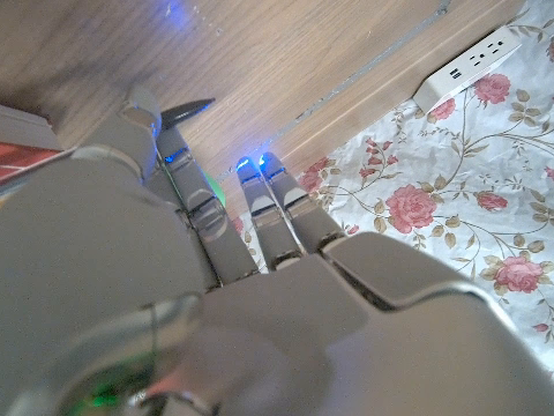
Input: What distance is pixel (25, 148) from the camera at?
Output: 10.3 cm
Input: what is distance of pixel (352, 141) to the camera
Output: 60.0 cm
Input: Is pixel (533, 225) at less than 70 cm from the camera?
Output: yes
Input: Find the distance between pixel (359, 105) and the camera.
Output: 43.9 cm
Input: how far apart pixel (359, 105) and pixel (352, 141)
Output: 16.6 cm
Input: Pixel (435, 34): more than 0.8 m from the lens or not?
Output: no
